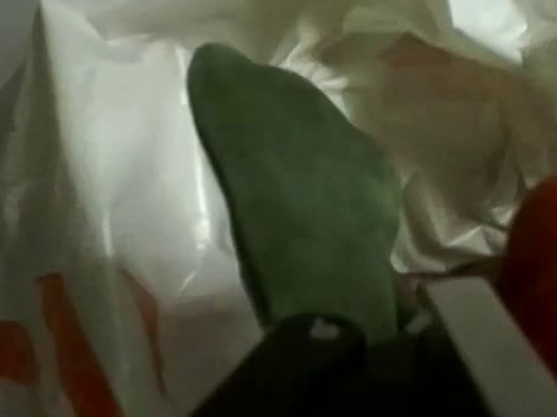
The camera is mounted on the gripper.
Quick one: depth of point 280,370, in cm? 11.4 cm
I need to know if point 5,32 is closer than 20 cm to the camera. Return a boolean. false
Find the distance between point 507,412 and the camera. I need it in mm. 96 mm
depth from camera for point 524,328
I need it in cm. 12.8 cm
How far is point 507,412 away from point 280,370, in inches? 1.2 in
